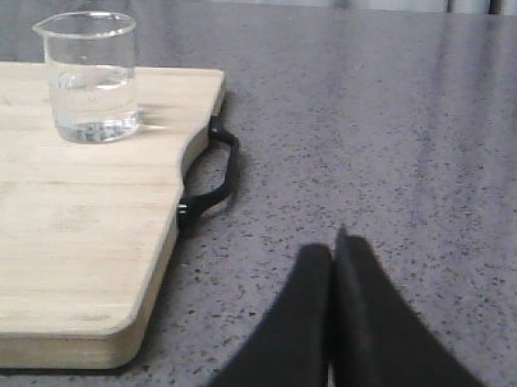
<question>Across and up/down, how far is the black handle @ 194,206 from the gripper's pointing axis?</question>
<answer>65 millimeters left, 72 millimeters down.</answer>
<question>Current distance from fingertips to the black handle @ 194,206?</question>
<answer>Approx. 189 millimeters.</answer>
